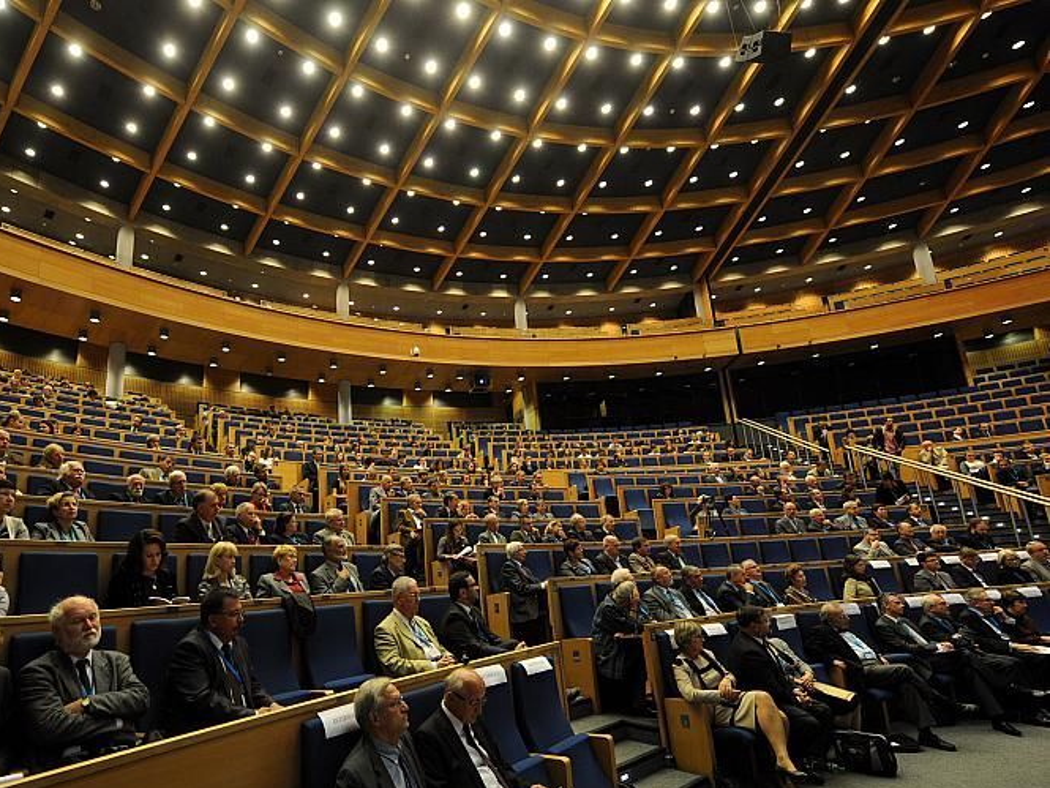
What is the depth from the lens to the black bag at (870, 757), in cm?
315.4
